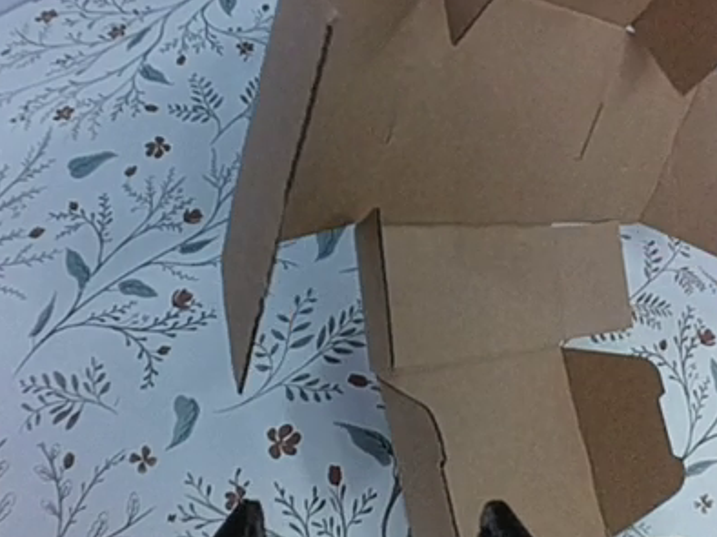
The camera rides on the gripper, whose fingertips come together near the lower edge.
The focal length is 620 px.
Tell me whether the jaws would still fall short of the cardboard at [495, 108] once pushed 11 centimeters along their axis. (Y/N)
Y

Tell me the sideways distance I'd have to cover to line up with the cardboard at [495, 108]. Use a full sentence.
The lateral move that lines the hand up with the cardboard at [495, 108] is 4.7 centimeters right.

